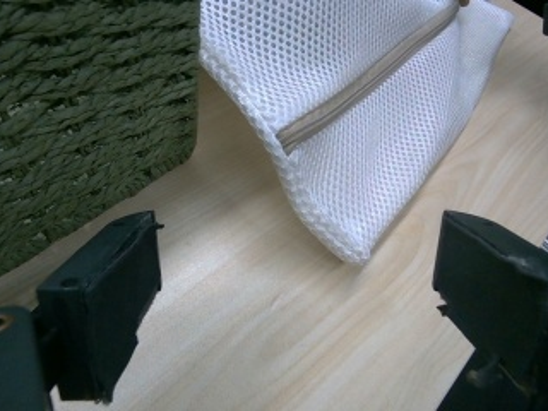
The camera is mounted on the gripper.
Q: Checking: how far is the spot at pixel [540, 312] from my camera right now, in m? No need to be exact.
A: About 0.06 m.
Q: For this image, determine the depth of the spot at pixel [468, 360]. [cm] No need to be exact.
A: The depth is 18 cm.
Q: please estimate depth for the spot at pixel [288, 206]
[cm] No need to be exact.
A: I'd say 21 cm.
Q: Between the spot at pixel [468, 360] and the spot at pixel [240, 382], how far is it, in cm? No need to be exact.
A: Roughly 11 cm in a straight line.
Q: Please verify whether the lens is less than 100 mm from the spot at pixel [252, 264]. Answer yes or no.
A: no
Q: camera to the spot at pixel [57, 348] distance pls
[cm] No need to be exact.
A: Maybe 6 cm.
